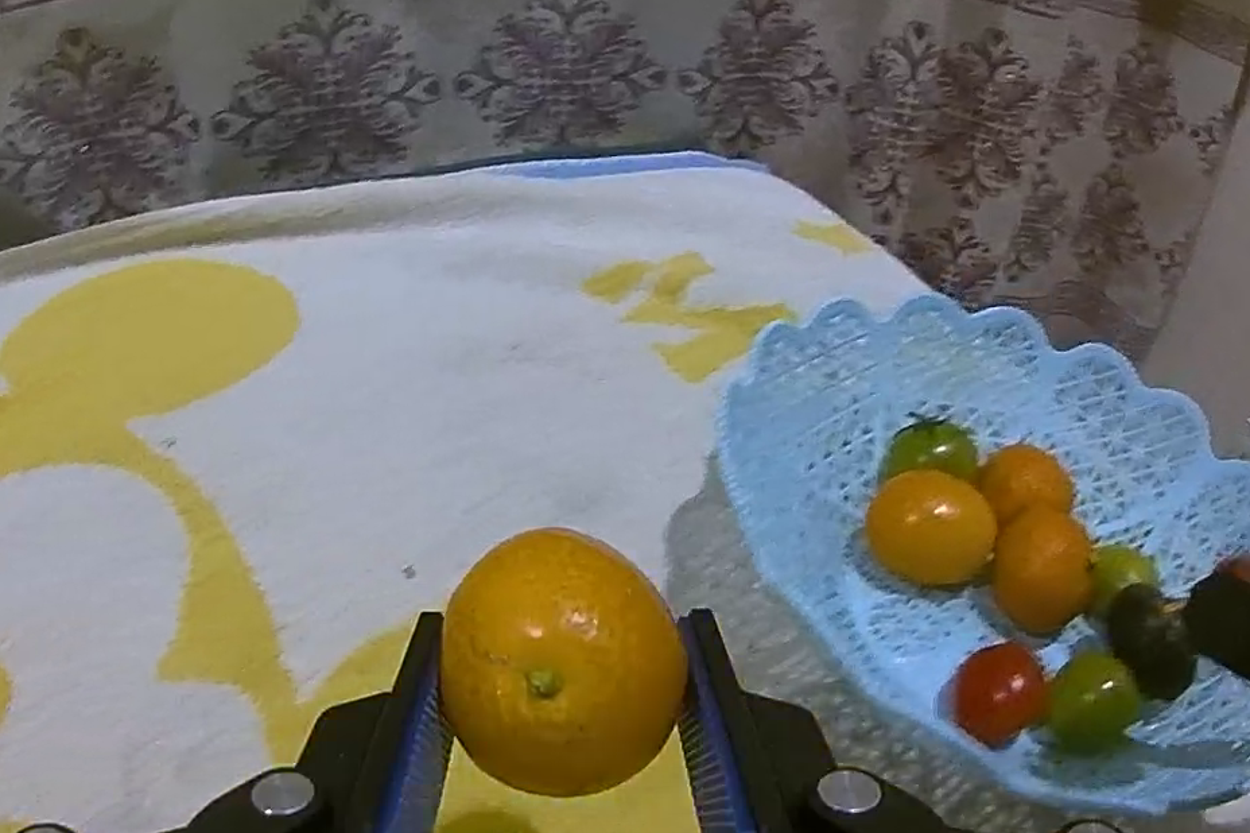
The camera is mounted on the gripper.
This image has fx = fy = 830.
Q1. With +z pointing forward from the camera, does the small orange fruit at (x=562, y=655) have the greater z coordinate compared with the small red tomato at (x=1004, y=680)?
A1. no

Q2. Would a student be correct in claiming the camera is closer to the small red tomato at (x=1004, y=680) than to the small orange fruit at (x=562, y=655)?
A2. no

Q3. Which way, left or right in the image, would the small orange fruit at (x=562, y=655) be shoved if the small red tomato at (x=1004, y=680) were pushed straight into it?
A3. left

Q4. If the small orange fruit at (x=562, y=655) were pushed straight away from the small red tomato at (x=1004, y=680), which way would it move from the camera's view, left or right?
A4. left

